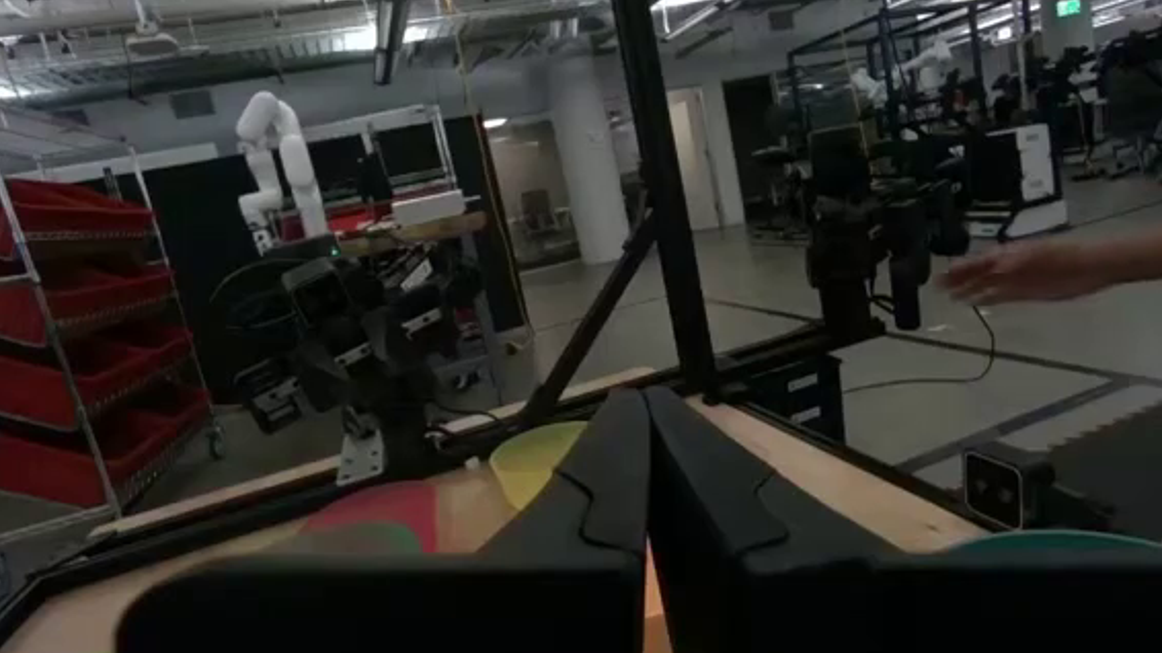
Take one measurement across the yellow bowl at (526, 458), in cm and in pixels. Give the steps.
Physical size ≈ 9.9 cm
Edge pixels: (501, 486), (565, 423)
Size in the image = √((565 − 501)² + (486 − 423)²) = 90 px
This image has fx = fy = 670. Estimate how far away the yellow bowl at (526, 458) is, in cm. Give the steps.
Depth = focal length × physical size / size in the image = 670 × 9.9 / 90 = 73.7 cm
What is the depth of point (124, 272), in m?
3.088
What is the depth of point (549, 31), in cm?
544.5
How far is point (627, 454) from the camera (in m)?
0.080
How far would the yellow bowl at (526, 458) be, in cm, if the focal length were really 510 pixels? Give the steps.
Depth = focal length × physical size / size in the image = 510 × 9.9 / 90 = 56.1 cm
